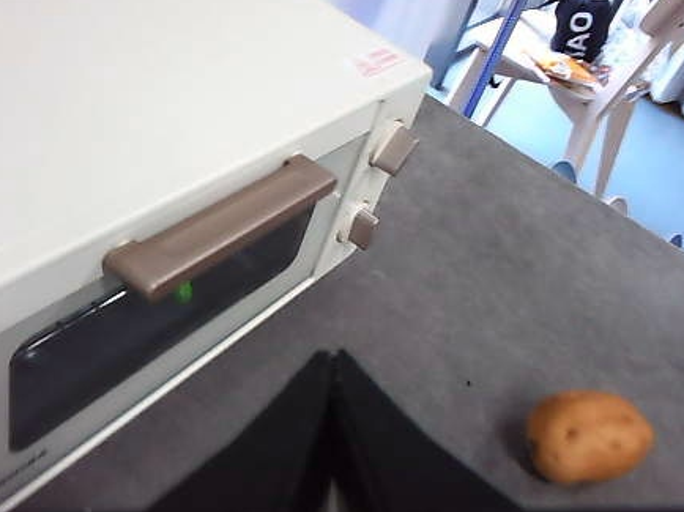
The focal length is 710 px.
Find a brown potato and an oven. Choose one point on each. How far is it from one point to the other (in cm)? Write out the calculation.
Brown potato: pixel (590, 435), depth ≈ 48.6 cm
Oven: pixel (128, 152), depth ≈ 32.7 cm
Difference in the image plane ≈ 32.0 cm
Depth difference = 48.6 - 32.7 = 15.9 cm
Total distance = √(difference in the image plane² + depth difference²) = √(32.0² + 15.9²) = 35.7 cm
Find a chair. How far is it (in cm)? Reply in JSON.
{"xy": [673, 11], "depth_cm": 160.7}
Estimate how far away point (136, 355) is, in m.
0.384
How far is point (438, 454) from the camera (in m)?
0.092
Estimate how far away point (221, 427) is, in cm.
46.6
